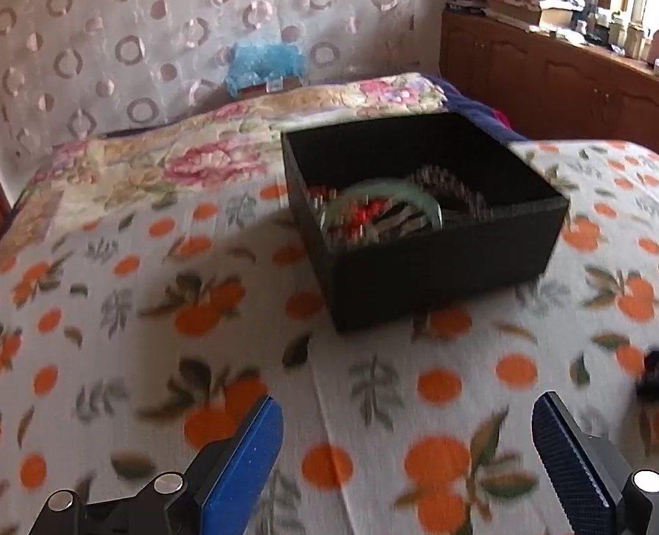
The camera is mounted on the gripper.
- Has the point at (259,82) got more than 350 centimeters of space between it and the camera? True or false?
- false
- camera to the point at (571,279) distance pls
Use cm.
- 21.4 centimeters
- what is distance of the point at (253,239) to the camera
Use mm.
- 261 millimeters
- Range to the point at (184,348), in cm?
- 20.1 centimeters
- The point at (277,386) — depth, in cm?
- 18.1 centimeters
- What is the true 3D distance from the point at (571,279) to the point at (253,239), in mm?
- 199 millimeters
